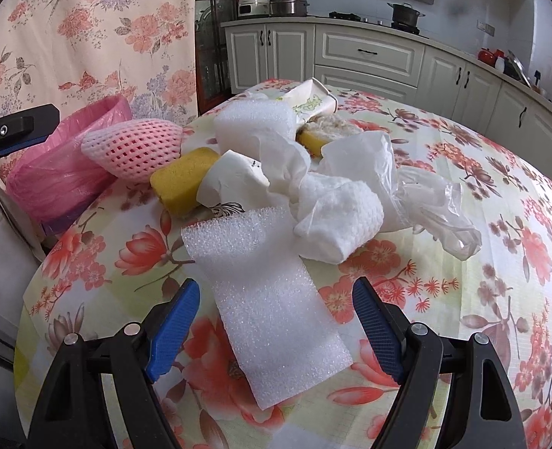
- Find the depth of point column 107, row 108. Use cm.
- 30.5 centimetres.
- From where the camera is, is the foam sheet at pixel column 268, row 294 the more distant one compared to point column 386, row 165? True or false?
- False.
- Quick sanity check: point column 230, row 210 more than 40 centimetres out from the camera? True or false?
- False.
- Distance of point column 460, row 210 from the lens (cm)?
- 12.2 centimetres.
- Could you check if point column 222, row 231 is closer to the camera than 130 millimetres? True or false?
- True.
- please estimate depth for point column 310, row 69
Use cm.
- 140.9 centimetres.
